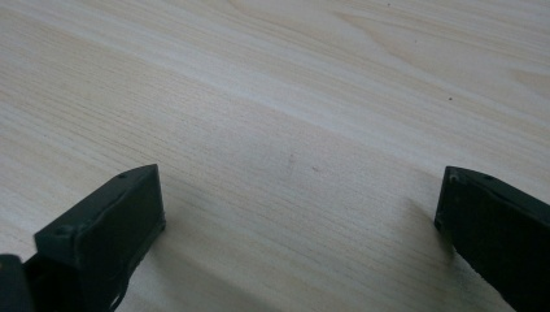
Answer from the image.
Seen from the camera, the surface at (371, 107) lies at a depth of 119 millimeters.
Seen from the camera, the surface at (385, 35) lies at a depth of 139 millimeters.
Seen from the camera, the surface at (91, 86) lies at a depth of 125 millimeters.
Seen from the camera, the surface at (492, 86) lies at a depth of 124 millimeters.
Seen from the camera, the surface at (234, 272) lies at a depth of 90 millimeters.
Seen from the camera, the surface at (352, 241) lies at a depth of 94 millimeters.
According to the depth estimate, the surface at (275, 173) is 105 millimeters from the camera.
